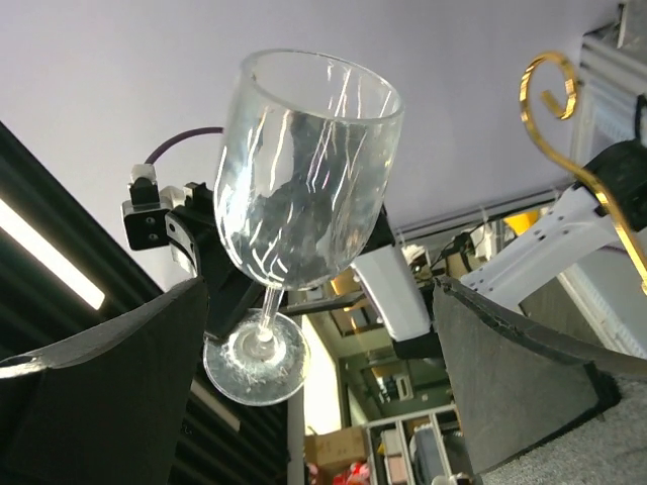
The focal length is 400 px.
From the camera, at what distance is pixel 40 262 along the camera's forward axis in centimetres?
198.0

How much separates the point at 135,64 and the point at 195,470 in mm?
2931

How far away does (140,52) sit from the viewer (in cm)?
57.7

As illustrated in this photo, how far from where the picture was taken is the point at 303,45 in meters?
0.588

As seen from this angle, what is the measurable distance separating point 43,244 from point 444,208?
2.063 metres

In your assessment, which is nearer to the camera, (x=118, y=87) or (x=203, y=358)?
(x=203, y=358)

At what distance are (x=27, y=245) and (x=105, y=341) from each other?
2313 mm

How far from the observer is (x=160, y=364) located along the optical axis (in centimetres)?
10.6

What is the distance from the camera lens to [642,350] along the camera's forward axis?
0.689 meters

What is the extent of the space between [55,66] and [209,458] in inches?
117.62

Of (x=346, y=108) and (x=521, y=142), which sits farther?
(x=521, y=142)

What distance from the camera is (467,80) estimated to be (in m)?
0.639

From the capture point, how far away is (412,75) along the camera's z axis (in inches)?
24.73

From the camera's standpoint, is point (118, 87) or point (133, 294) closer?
point (118, 87)

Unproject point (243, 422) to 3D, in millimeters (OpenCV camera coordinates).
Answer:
(-692, 1545, 3387)

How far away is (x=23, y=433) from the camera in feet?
0.195

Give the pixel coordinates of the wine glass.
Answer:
(303, 172)

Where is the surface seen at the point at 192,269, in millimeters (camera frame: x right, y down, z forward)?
(-101, 20, 304)
